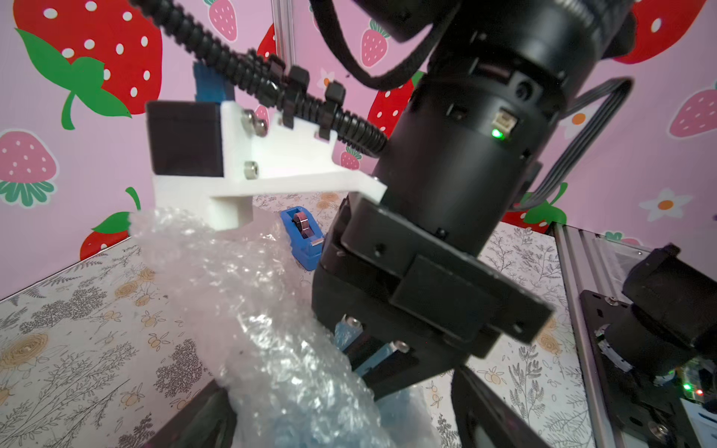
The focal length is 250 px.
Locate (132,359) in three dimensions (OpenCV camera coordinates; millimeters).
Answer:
(-253, 141, 290)

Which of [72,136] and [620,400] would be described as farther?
[72,136]

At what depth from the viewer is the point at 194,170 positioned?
0.09 m

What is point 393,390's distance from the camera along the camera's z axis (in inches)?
4.32

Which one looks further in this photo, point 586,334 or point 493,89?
point 586,334

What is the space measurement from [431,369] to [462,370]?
16mm

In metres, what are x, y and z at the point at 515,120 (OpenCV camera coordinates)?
(0.053, -0.033, 0.080)

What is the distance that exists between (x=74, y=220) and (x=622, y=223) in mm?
994

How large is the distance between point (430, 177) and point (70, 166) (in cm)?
54.5

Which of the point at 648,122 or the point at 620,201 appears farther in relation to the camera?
the point at 620,201

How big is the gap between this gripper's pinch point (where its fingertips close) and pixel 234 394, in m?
0.04

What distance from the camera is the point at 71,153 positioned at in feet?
1.24

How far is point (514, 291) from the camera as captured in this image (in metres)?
0.08

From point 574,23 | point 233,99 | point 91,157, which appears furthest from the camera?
point 91,157

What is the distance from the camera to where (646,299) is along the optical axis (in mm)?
271

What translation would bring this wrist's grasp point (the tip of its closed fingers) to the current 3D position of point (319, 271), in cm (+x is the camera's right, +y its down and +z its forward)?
(-1.3, -3.5, 0.4)

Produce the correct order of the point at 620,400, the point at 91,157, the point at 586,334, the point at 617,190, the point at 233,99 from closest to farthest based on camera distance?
the point at 233,99 → the point at 620,400 → the point at 586,334 → the point at 91,157 → the point at 617,190

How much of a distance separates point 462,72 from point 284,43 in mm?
715

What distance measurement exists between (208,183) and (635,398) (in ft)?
1.48

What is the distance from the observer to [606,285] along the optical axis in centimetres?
41.5

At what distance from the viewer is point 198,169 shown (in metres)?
0.09

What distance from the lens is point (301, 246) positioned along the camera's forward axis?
1.317 ft

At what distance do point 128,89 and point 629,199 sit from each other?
0.92 metres

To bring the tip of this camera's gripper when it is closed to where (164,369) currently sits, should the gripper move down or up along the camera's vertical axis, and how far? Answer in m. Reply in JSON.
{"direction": "down", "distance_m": 0.097}

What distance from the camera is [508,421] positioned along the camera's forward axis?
65mm

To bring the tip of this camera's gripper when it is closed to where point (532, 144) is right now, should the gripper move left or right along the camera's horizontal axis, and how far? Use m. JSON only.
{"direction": "right", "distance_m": 0.061}

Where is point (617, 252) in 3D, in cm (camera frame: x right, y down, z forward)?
(50.9, 4.0, 47.6)
